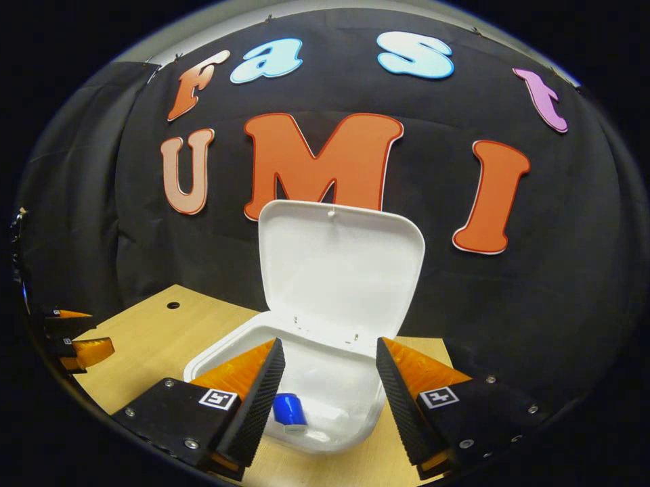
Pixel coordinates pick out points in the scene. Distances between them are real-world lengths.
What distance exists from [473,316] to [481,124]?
53.6cm

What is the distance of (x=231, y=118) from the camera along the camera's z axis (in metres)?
0.450

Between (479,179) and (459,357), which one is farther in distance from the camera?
(459,357)

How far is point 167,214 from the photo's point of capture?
2.088ft

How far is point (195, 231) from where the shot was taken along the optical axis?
0.613 meters

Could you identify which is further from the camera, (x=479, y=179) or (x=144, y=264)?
(x=144, y=264)

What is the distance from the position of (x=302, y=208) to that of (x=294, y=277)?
9.7 centimetres

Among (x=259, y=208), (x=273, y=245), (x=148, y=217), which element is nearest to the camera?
(x=273, y=245)

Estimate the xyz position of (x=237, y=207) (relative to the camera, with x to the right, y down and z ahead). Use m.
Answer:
(-0.220, -0.109, 0.534)

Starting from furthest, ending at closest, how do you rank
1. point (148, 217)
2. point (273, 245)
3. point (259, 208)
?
1. point (148, 217)
2. point (259, 208)
3. point (273, 245)

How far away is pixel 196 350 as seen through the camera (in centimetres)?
46.8

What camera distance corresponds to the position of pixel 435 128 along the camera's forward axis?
0.359 metres

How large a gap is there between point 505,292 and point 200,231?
34.97 inches

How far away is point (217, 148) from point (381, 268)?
534mm

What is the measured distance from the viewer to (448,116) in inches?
13.37

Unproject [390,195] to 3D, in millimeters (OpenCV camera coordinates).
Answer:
(133, -113, 436)

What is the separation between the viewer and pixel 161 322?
21.37 inches

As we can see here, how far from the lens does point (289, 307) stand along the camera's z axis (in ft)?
0.934

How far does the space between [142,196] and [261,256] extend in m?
0.760

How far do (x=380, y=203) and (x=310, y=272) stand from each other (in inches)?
10.05

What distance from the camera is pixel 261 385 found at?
0.273 ft

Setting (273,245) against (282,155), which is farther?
(282,155)

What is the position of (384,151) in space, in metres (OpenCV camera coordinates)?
(0.118, -0.210, 0.401)
